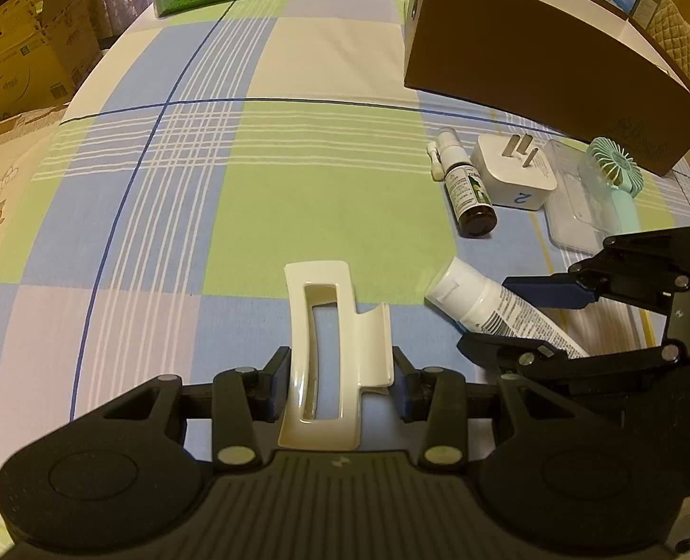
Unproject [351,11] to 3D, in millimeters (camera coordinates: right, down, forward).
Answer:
(9, -331, 343)

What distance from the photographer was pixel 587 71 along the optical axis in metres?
0.21

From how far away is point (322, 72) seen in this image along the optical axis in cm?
27.7

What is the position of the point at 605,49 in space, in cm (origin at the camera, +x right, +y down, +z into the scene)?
(21.6, -18.6, 18.2)

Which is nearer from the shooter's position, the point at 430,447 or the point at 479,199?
the point at 430,447

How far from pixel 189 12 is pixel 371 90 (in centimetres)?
29.8

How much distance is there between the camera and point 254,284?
188 mm

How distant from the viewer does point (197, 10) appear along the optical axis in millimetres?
329

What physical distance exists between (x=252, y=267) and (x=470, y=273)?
0.12 meters

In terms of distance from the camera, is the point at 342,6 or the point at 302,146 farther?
the point at 342,6

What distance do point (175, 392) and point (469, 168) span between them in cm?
20.6

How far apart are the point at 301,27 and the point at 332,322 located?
0.33m

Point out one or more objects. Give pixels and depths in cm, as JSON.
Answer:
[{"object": "brown open box", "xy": [539, 62], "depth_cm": 21.9}]

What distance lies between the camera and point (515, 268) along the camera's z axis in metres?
0.21

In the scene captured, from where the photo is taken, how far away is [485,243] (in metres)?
0.21

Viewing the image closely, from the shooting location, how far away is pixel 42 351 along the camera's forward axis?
154mm

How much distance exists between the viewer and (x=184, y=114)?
0.797 ft
